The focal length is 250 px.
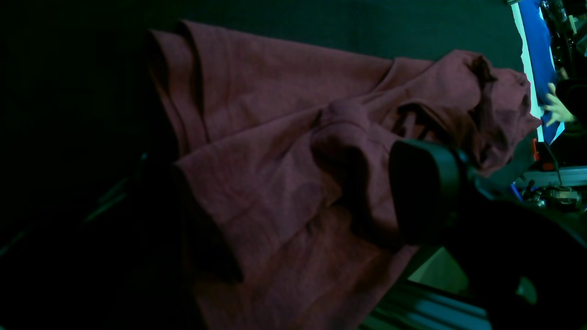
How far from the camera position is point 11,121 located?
73 millimetres
